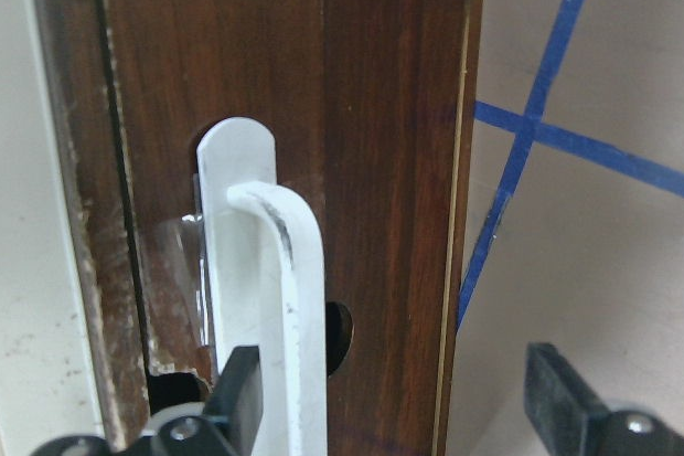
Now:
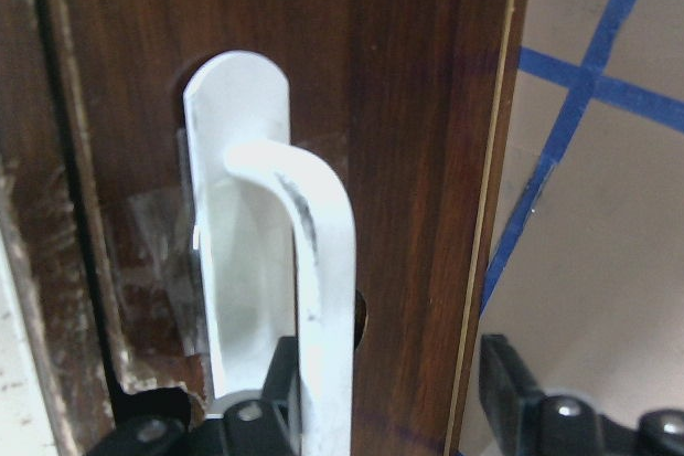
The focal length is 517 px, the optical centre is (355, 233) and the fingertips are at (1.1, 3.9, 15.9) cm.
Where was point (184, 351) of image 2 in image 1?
[196, 343]
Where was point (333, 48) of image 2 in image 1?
[310, 110]
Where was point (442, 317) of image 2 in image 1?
[422, 332]
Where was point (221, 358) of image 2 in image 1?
[224, 350]
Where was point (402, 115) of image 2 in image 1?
[375, 159]
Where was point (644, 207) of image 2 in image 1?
[583, 229]
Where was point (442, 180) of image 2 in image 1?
[414, 212]
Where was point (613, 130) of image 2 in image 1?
[553, 167]
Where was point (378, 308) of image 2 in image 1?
[363, 322]
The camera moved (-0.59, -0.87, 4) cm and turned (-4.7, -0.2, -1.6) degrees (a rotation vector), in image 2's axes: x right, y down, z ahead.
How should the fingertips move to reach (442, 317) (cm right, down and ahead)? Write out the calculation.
In image 1: (422, 332)
Lens distortion: small
With the camera's turn undone = (422, 332) rotated by (4.7, 0.2, 1.6) degrees = (421, 290)
Shift in y = 290 - 317 = -27 px
Pixels from centre = 290 - 233 = 57 px
Depth = (focal length * move down - pixels from centre * move ahead) / shift = (517 * (-0.87) - 57 * 4) / (-27) = (-449.79 - 228) / (-27) = -677.79 / (-27) = 25.1 cm
Right of the camera = (x - centre x) * depth / focal length = (442 - 355) * 25.1 / 517 = 4.2 cm
Down from the camera = (y - centre y) * depth / focal length = (317 - 233) * 25.1 / 517 = 4.1 cm
Offset = (right, down, depth) - fingertips = (4.2, 4.1, 25.1) - (1.1, 3.9, 15.9) = (3.1, 0.2, 9.2) cm
Is that point where the fingertips would close? no
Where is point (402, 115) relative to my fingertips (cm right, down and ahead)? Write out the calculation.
In image 1: (375, 159)
Lens distortion: small
With the camera's turn undone = (375, 159) rotated by (4.7, 0.2, 1.6) degrees = (380, 116)
Shift in x = 380 - 402 = -22 px
Pixels from centre = 380 - 355 = 25 px
Depth = (focal length * move right - pixels from centre * move ahead) / shift = (517 * (-0.59) - 25 * 4) / (-22) = (-305.03 - 100) / (-22) = -405.03 / (-22) = 18.4 cm
Right of the camera = (x - centre x) * depth / focal length = (402 - 355) * 18.4 / 517 = 1.7 cm
Down from the camera = (y - centre y) * depth / focal length = (115 - 233) * 18.4 / 517 = -4.2 cm
Offset = (right, down, depth) - fingertips = (1.7, -4.2, 18.4) - (1.1, 3.9, 15.9) = (0.6, -8.1, 2.5) cm
Is that point where the fingertips would close? no
